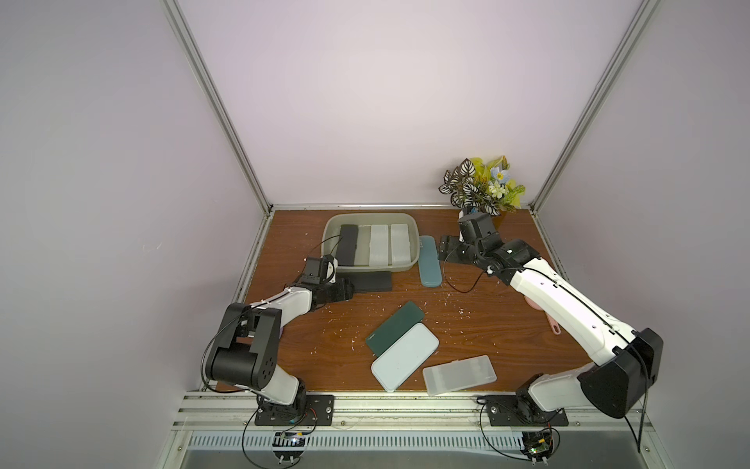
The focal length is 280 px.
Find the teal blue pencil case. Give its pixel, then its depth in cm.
(429, 262), 104.0 cm
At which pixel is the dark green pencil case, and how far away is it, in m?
(403, 321), 0.898 m
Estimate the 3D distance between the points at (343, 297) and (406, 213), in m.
0.444
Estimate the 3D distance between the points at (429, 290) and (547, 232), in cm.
61.3
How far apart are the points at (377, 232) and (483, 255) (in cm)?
59.1
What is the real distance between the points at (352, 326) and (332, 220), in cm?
42.2
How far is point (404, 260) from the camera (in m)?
1.017
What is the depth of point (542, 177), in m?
1.132
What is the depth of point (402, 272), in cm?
101.9
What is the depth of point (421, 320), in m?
0.910
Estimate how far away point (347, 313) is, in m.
0.931
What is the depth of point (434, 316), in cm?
92.3
